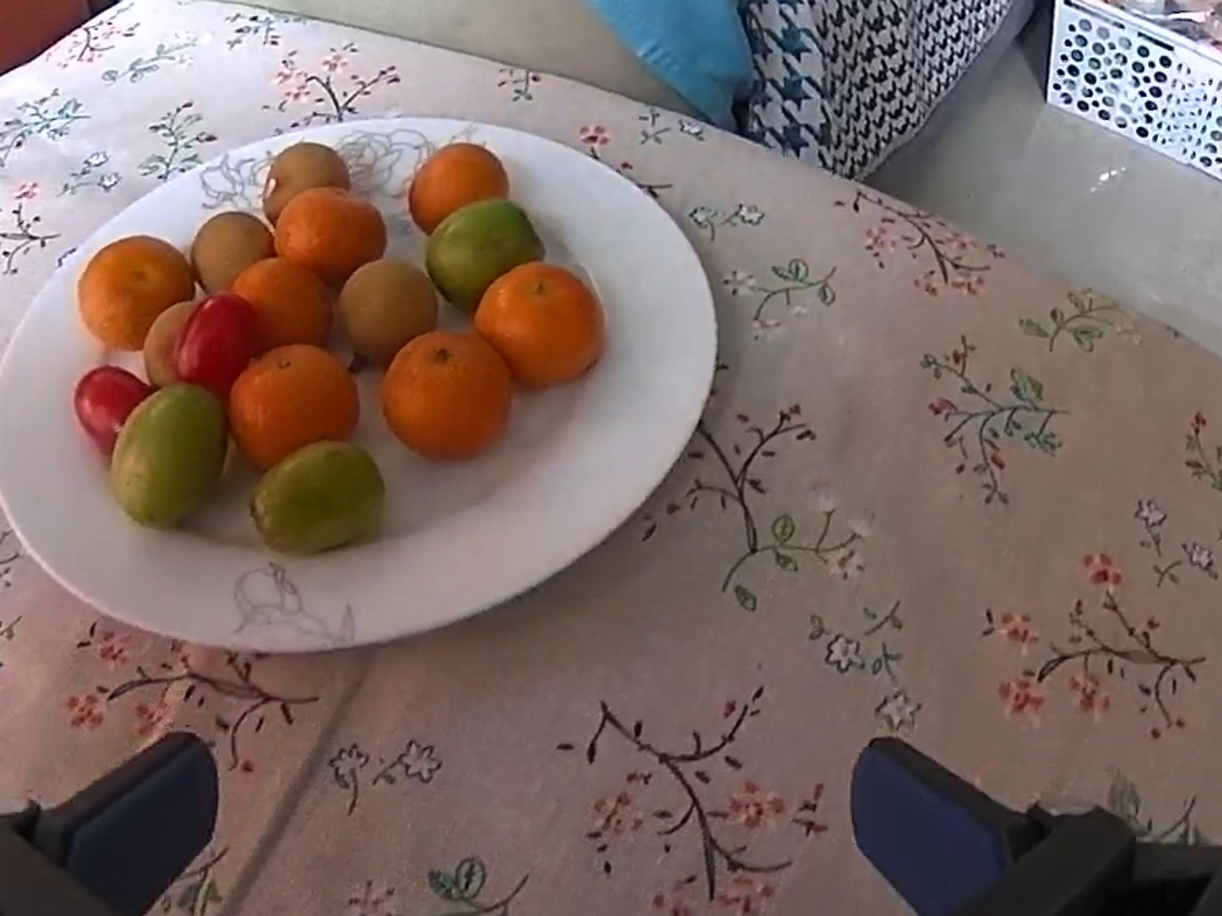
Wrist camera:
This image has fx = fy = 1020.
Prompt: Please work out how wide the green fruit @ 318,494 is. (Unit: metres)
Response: 0.031

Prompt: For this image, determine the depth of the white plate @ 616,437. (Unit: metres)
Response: 0.246

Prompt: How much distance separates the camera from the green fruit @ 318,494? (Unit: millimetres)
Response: 225

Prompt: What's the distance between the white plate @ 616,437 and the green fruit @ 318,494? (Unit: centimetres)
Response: 7.3

